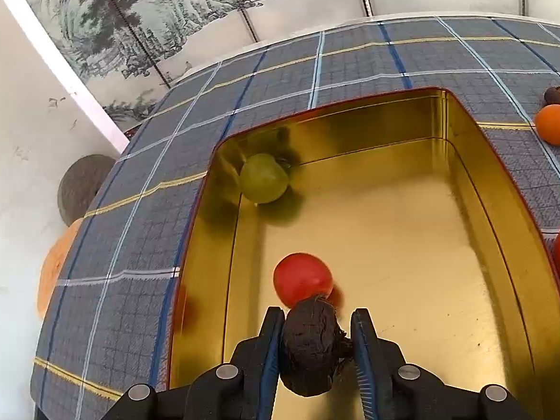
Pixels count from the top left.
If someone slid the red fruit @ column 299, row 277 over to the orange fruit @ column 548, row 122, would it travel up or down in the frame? Up
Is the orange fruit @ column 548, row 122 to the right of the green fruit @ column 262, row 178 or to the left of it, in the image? Right
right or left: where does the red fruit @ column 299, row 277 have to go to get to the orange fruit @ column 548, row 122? Right
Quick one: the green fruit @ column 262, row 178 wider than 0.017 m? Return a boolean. True
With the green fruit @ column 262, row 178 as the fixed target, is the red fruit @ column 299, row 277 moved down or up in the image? Up
